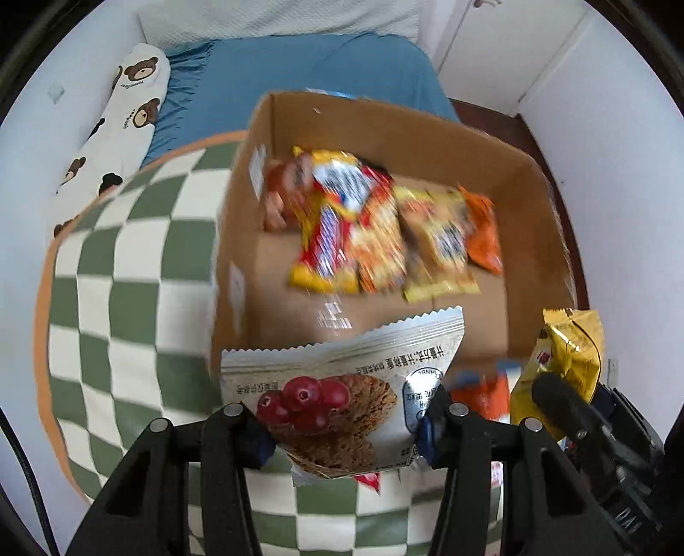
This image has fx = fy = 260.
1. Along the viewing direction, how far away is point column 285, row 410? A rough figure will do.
The depth is 8 centimeters.
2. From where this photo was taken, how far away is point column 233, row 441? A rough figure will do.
Roughly 7 centimeters.
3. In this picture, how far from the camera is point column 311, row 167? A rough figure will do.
Roughly 26 centimeters from the viewpoint.
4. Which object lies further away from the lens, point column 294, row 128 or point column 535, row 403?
Point column 294, row 128 sits farther back.
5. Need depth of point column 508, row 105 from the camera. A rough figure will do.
Somewhere near 140 centimeters.
